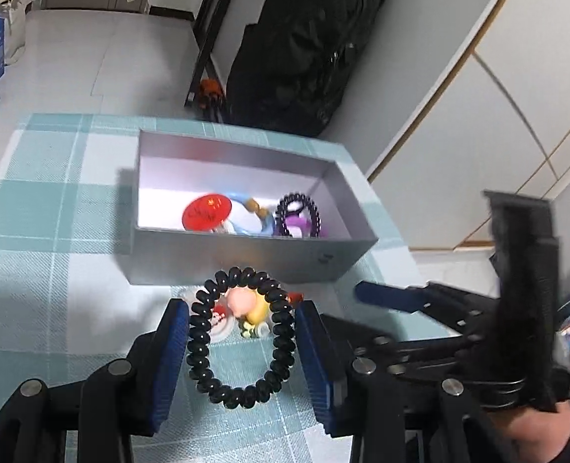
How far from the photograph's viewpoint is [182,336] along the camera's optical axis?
101mm

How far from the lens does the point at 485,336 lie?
0.141m

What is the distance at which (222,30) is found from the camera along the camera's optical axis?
118.1 cm

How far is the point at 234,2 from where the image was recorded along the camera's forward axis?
1067 mm

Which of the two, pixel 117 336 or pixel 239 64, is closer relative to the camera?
pixel 117 336

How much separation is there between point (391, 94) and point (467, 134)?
202 mm

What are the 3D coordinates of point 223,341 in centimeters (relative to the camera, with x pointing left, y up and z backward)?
(4.1, -7.5, -19.7)

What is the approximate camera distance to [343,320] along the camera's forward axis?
0.176 meters

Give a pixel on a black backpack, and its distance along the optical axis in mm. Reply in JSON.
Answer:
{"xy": [316, 45], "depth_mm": 445}

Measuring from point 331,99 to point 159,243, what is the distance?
0.472 meters

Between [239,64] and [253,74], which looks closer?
[253,74]

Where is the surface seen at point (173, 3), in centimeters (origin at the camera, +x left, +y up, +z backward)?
(76.9, 175.3, -174.8)

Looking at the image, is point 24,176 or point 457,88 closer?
point 24,176

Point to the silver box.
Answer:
[241,261]

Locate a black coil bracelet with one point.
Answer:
(204, 373)

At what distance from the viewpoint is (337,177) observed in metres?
0.285

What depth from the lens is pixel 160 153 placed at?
223 millimetres

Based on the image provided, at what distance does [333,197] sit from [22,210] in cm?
27.4

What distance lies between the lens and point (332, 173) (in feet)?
0.960
